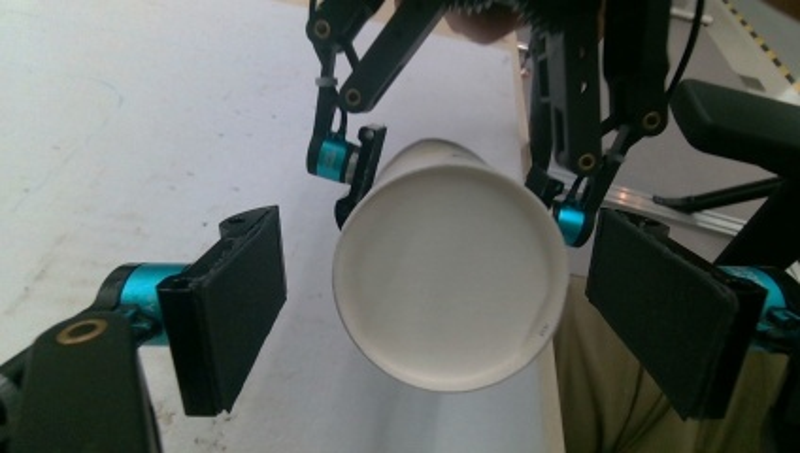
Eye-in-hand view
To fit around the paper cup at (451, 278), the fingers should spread 5.5 cm.
